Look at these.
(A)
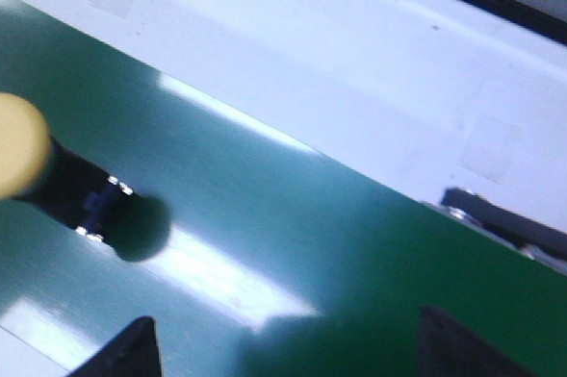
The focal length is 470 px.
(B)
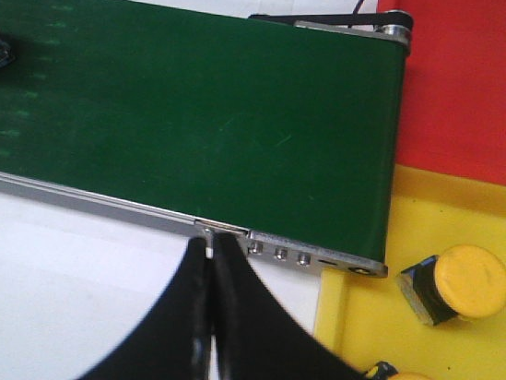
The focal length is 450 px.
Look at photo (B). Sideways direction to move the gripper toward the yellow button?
Right
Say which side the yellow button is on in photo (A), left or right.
Left
